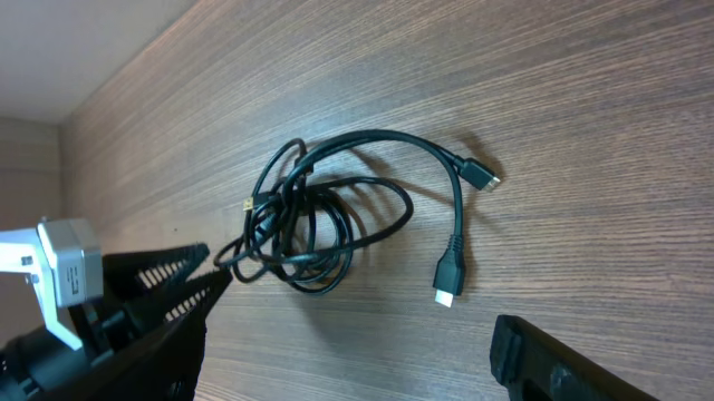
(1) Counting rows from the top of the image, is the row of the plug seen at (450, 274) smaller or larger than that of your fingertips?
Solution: Smaller
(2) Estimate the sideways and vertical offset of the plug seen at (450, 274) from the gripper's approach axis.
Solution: Right by 3 in; down by 3 in
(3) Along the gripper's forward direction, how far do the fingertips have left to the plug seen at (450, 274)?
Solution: About 6 in
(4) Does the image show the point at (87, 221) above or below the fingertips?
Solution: Above
